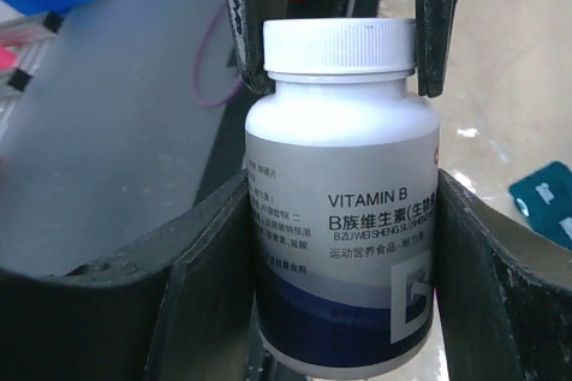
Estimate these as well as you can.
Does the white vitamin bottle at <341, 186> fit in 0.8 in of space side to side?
no
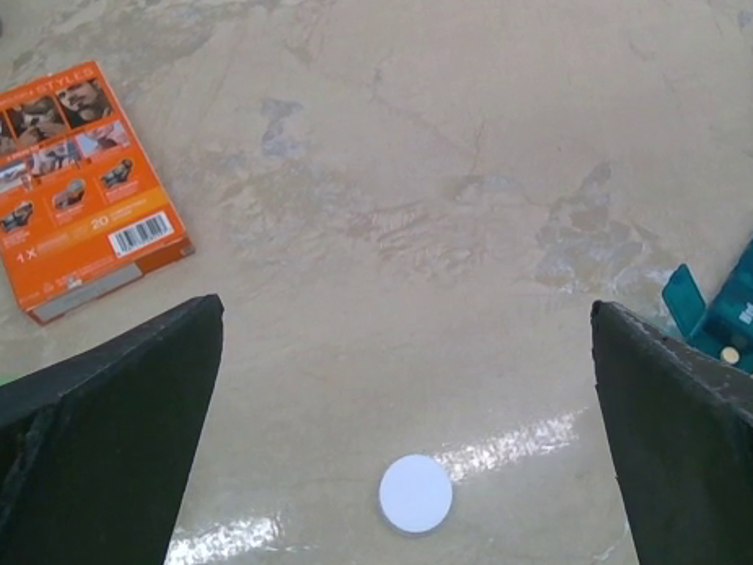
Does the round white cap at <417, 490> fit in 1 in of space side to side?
no
